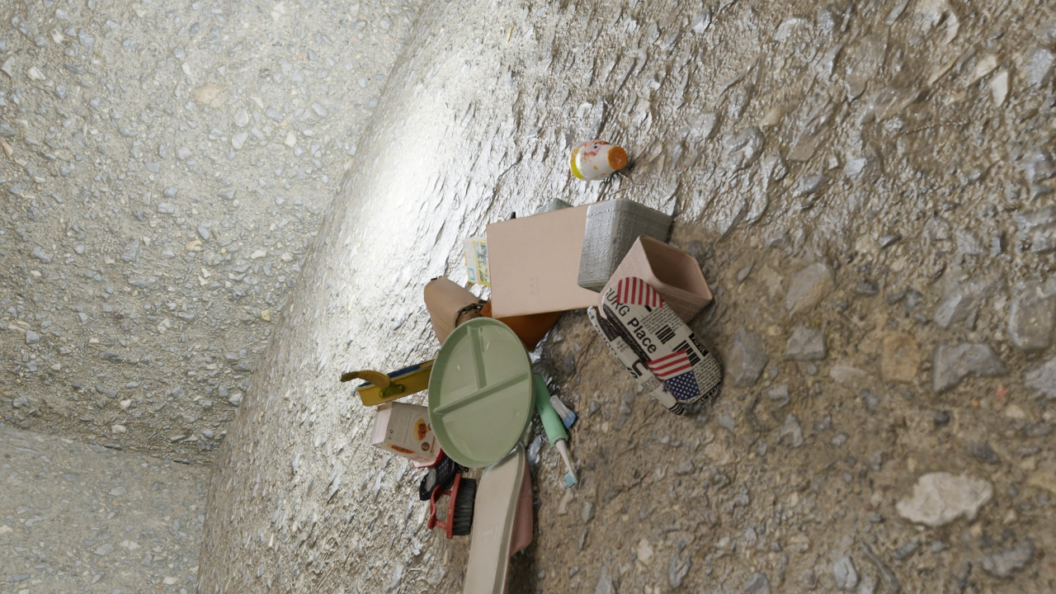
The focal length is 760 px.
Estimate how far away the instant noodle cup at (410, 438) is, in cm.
139.6
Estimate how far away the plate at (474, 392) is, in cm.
116.3
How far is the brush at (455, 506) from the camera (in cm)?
115.7
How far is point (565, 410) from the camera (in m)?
1.061
